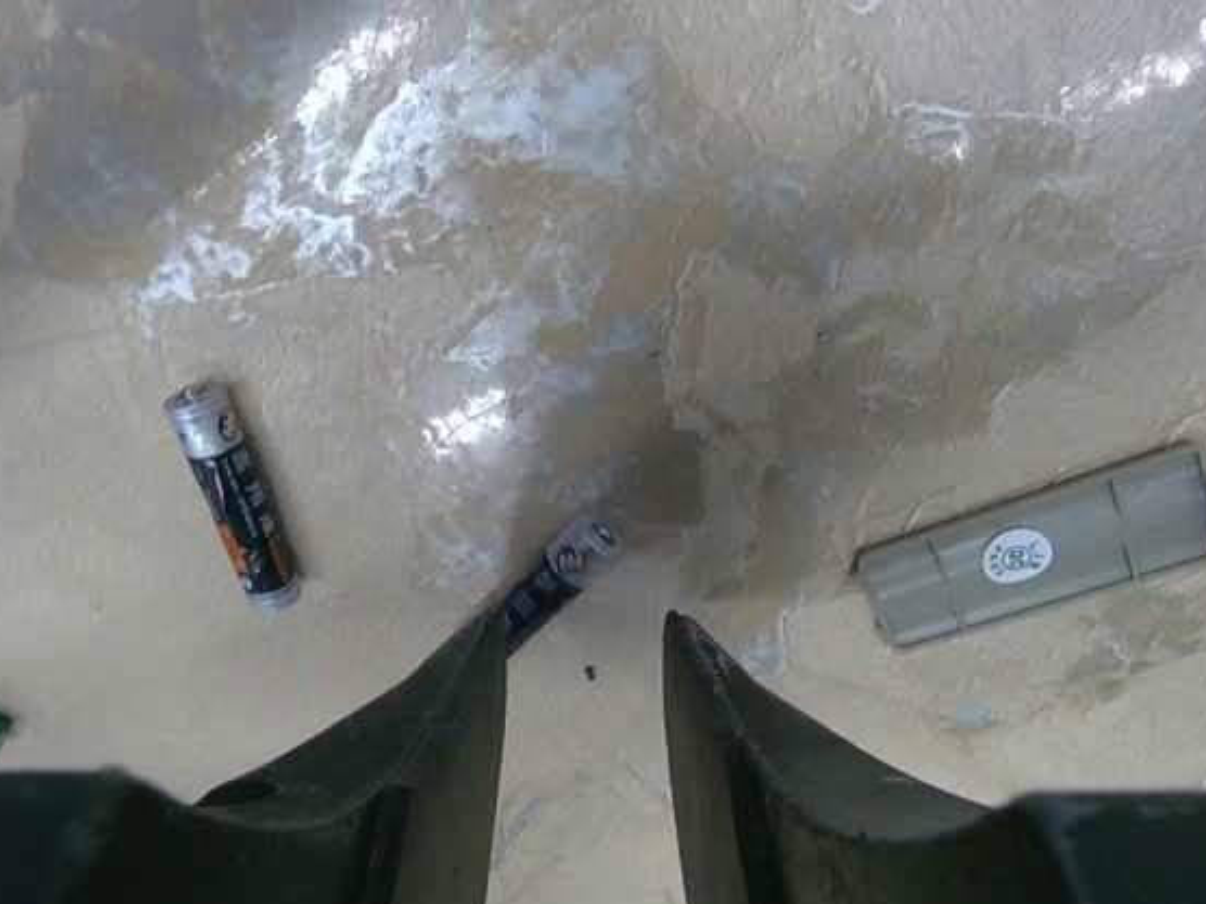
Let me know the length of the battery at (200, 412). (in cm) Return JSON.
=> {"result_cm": 4.3}
